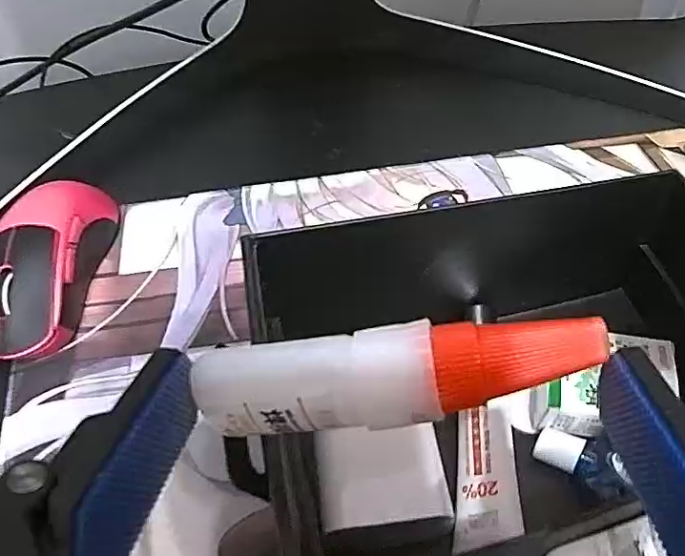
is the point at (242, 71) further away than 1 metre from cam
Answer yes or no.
No
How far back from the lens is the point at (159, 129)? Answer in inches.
Its depth is about 14.5 inches.
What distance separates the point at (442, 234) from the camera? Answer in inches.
It's about 8.2 inches away.
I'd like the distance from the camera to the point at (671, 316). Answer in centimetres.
Maybe 22.4 centimetres.
